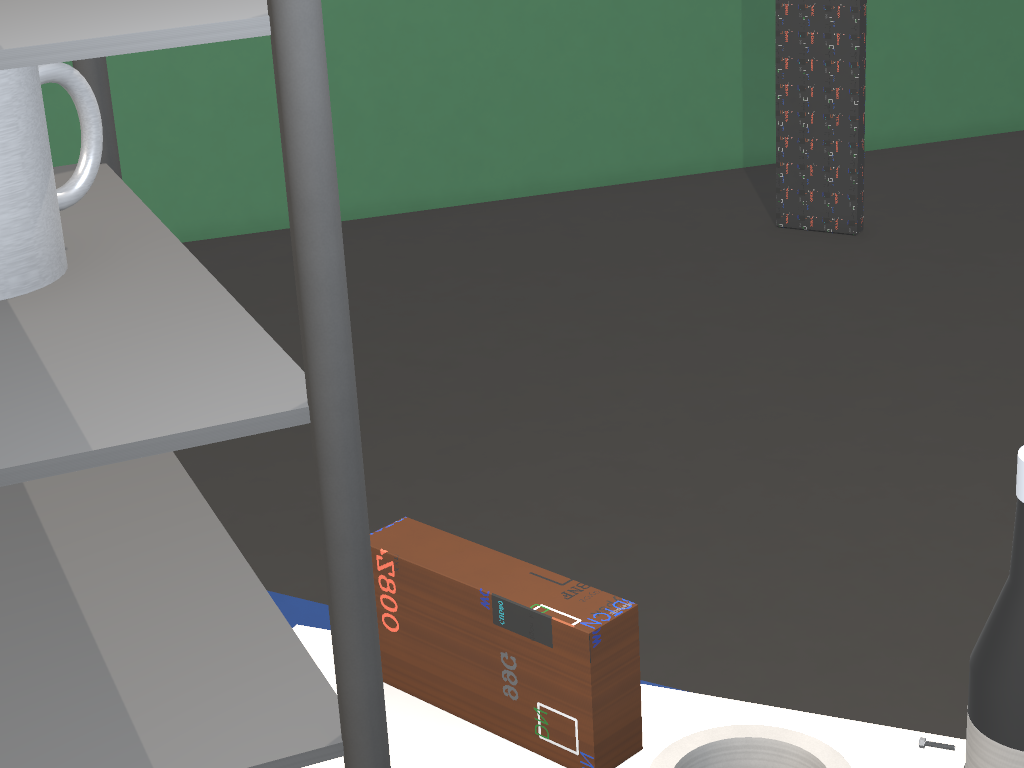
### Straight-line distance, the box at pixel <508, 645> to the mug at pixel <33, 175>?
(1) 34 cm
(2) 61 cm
1

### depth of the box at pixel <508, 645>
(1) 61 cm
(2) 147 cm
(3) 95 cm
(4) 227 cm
3

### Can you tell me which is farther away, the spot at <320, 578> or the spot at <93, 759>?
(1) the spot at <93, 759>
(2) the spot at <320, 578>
2

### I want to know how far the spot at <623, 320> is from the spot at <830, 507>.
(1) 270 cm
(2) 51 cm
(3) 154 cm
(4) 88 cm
4

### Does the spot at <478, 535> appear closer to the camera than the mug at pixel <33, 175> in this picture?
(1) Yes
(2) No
2

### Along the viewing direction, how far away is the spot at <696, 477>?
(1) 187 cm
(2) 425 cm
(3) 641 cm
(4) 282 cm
4

